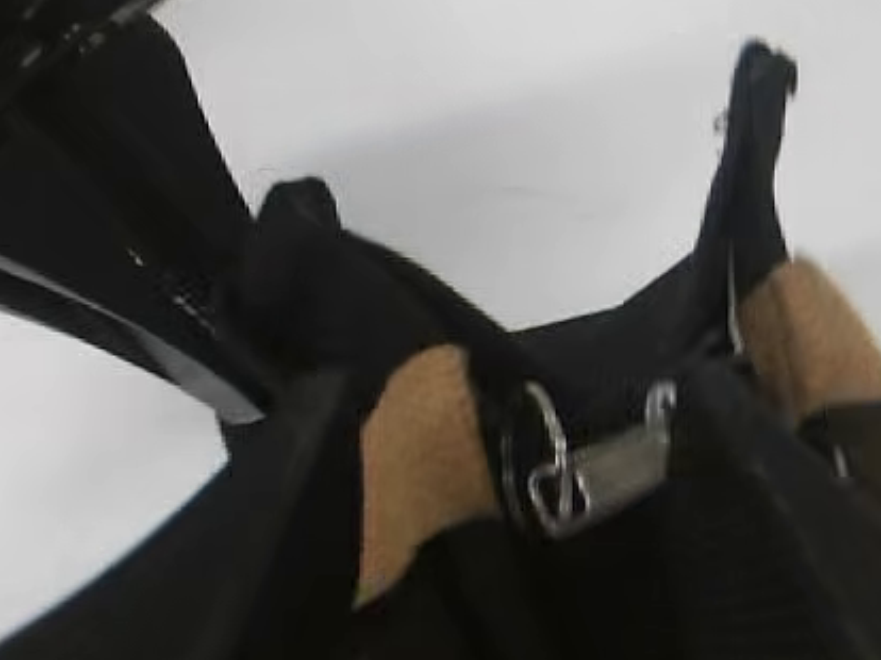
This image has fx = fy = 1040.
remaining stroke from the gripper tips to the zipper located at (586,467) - 23 mm
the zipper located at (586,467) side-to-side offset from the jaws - 10 mm right
